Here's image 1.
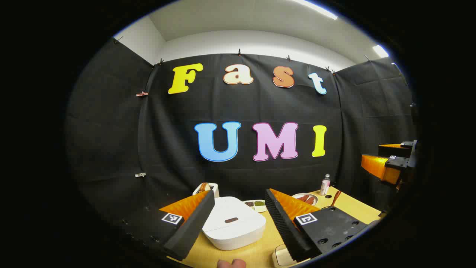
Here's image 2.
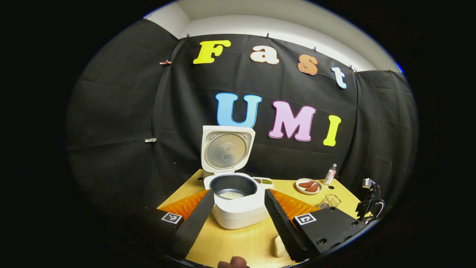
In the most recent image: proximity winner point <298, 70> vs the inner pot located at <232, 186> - The inner pot located at <232, 186>.
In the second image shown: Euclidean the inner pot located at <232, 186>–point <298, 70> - 101.9 centimetres.
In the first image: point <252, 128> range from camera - 82.1 centimetres.
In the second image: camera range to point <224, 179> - 53.1 centimetres.
